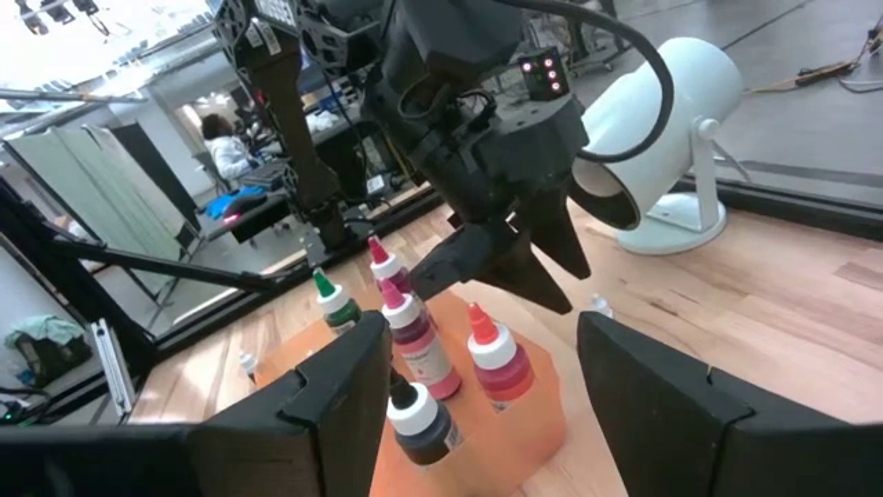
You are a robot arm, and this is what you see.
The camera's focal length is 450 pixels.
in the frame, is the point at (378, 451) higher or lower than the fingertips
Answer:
The point at (378, 451) is lower in the frame.
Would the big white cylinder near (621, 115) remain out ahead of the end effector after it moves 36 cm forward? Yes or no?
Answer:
No.
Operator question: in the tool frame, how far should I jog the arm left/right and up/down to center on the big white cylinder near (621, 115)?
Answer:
The in-plane displacement from the gripper axis to the big white cylinder near (621, 115) amounts to 13.6 cm right and 3.3 cm up.
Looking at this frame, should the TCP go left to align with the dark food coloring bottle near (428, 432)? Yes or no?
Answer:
Yes.
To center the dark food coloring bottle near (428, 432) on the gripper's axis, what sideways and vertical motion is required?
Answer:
Move the gripper 1.9 cm left and 12.5 cm down.
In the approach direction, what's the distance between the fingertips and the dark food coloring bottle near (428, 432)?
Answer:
The dark food coloring bottle near (428, 432): 10.2 cm.
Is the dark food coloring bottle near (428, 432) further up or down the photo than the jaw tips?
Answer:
The dark food coloring bottle near (428, 432) is further down in the photo.
